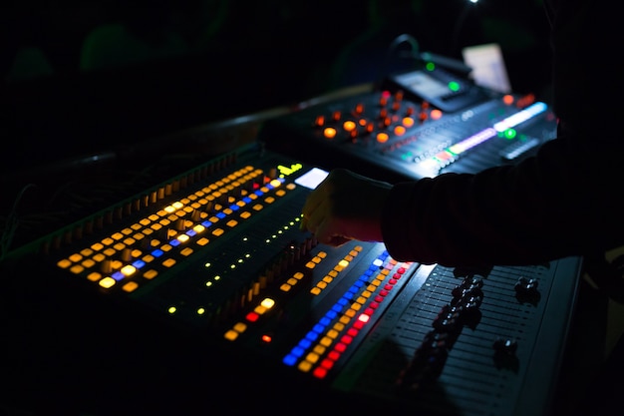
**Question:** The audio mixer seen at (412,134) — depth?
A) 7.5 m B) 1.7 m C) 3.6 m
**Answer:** B

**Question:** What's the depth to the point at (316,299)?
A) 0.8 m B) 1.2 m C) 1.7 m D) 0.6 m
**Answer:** B

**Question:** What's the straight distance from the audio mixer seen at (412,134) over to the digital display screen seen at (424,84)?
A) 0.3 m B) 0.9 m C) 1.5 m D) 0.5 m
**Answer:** A

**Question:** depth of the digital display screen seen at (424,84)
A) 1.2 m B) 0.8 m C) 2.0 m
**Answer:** C

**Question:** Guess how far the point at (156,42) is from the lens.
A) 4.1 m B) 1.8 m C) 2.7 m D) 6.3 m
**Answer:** C

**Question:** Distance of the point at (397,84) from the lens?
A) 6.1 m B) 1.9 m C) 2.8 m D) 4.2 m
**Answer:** B

